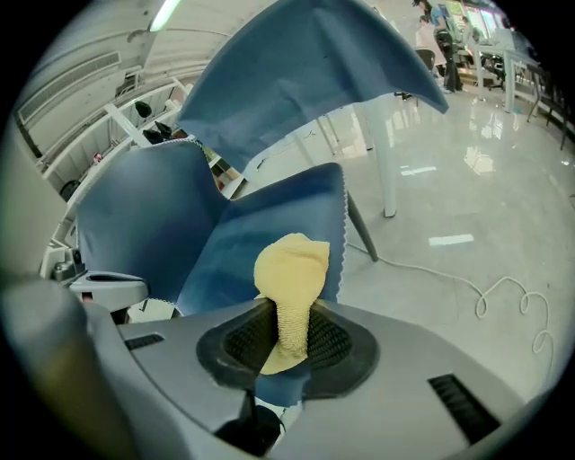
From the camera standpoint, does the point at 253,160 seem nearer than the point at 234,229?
No

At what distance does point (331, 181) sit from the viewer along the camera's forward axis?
0.227 meters

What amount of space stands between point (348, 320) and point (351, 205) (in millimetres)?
302

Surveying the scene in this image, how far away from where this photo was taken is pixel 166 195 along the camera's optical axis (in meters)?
0.289

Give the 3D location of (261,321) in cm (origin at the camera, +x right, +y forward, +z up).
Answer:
(-1.8, 7.8, -5.9)

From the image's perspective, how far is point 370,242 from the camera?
0.417 m

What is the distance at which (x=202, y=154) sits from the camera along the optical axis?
342 mm

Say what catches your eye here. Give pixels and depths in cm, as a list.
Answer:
- cloth (290, 269): 11.1 cm
- seat (269, 225): 25.0 cm

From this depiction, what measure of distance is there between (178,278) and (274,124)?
0.496 meters

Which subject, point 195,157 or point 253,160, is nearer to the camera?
point 195,157

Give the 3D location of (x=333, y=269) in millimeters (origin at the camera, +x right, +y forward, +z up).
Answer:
(48, 142, -42)

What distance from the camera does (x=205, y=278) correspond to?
26.6 cm

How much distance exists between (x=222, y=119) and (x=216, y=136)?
0.069m

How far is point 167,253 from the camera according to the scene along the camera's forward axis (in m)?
0.276

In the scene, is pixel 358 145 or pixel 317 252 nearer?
pixel 317 252

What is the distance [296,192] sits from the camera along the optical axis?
26.2 cm

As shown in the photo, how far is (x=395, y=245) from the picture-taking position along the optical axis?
18.65 inches

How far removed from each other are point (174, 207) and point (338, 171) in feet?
1.367
